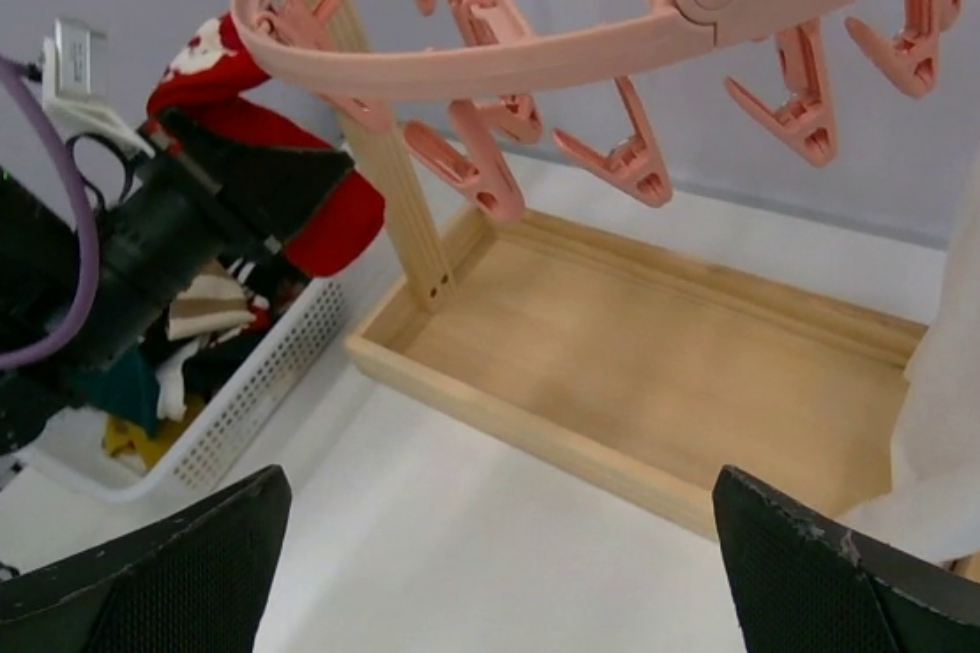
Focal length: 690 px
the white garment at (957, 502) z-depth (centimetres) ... 33.5
